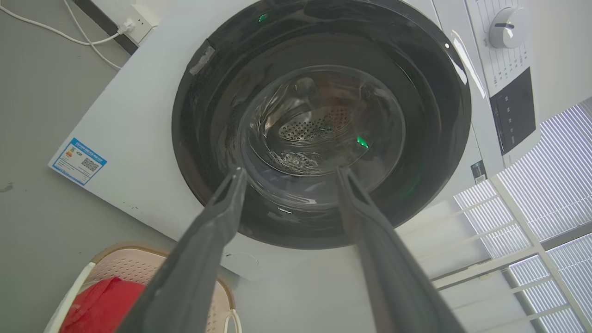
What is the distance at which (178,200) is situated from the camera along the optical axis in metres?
0.511

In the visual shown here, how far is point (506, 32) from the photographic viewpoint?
32.5cm

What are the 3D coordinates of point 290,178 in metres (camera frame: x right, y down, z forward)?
(-0.010, 0.044, 0.532)

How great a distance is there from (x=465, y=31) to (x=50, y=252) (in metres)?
0.816

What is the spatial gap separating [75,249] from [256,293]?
533 mm

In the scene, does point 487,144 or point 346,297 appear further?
point 346,297

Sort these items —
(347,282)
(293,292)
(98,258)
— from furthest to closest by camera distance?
(347,282)
(293,292)
(98,258)

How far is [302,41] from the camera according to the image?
1.019 feet

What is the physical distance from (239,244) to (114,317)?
11.38 inches

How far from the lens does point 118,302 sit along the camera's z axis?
1.329 ft

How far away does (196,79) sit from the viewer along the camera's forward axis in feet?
1.063

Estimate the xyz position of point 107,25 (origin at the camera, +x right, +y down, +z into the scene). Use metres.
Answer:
(-0.717, -0.518, 0.836)

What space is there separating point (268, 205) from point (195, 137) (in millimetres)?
214

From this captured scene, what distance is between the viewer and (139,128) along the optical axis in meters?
0.403

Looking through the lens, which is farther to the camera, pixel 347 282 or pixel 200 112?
pixel 347 282

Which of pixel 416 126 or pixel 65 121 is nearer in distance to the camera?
pixel 416 126

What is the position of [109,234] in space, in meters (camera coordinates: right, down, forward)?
(-0.418, 0.168, 0.500)

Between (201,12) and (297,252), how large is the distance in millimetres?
594

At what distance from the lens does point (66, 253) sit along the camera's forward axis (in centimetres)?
42.2

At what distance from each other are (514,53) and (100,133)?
74.9 centimetres

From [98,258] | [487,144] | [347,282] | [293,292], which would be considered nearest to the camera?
[98,258]

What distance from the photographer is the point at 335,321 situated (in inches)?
41.66

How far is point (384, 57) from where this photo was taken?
32.5 centimetres
